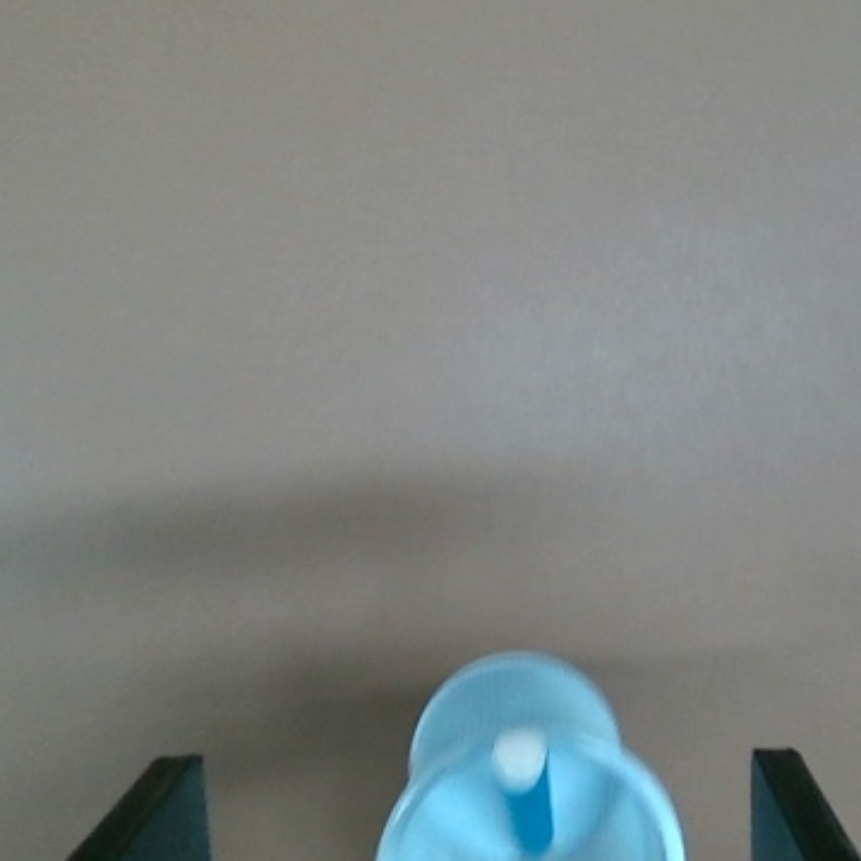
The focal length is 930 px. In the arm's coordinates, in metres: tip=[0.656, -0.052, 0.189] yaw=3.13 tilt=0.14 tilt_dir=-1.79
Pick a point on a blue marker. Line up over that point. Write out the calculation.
Blue marker: pixel (521, 754)
Spot straight below the gripper: (493, 596)
Error right in the image ~ 0.009 m
Error up in the image ~ -0.028 m
Image right, in the arm's axes = (cos(yaw), sin(yaw)) = (cos(3.13), sin(3.13)) = (-1.000, 0.012)
Image up, in the arm's axes = (-sin(yaw), cos(yaw)) = (-0.012, -1.000)
Move = error right * image right + error up * image up = 0.009 * (-1.000, 0.012) + (-0.028) * (-0.012, -1.000) = (-0.009, 0.028) m
New position = tip + move = (0.656, -0.052) + (-0.009, 0.028) = (0.647, -0.024) m
Distance to move = sqrt((-0.009)**2 + 0.028**2) = 0.029 m
Lined up before the move (within 0.02 m)? 0.029 >= 0.02, so no
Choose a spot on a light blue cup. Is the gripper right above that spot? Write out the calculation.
Light blue cup: pixel (531, 847)
Spot straight below the gripper: (493, 596)
Error right in the image ~ 0.013 m
Error up in the image ~ -0.091 m
Image right, in the arm's axes = (cos(yaw), sin(yaw)) = (cos(3.13), sin(3.13)) = (-1.000, 0.012)
Image up, in the arm's axes = (-sin(yaw), cos(yaw)) = (-0.012, -1.000)
Move = error right * image right + error up * image up = 0.013 * (-1.000, 0.012) + (-0.091) * (-0.012, -1.000) = (-0.012, 0.091) m
New position = tip + move = (0.656, -0.052) + (-0.012, 0.091) = (0.644, 0.039) m
Distance to move = sqrt((-0.012)**2 + 0.091**2) = 0.092 m
Lined up (within 0.02 m)? 0.092 >= 0.02, so no
